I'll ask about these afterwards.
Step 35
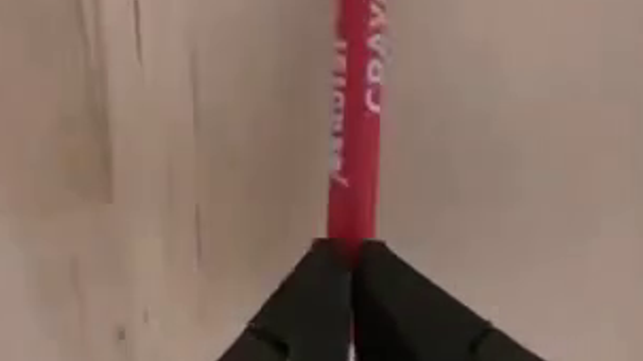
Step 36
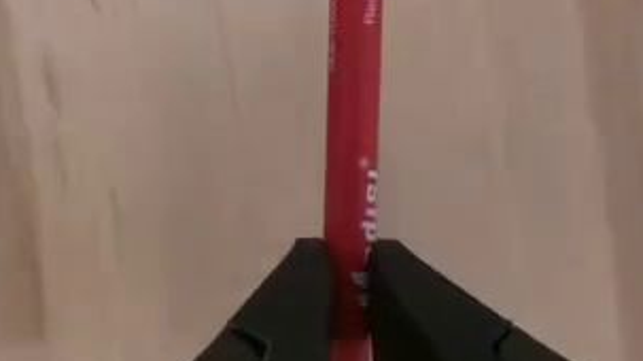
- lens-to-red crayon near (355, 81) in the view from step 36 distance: 10.0 centimetres
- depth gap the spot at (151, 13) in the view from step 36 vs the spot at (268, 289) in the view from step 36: 3.8 centimetres
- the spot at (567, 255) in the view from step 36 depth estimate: 13.8 centimetres
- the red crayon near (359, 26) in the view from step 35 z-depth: 10.3 centimetres
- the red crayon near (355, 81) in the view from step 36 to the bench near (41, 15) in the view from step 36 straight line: 6.2 centimetres
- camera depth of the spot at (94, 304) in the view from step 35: 12.4 centimetres
